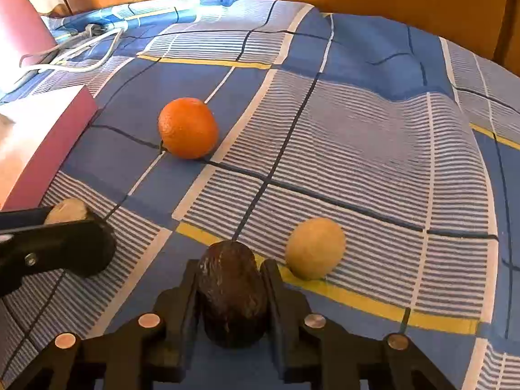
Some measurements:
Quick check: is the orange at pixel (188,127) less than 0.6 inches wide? No
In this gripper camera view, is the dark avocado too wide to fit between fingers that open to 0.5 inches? Yes
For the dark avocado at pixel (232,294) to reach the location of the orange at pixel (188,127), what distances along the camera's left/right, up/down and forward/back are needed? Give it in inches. 1.0 to the left; 2.9 up; 2.6 forward
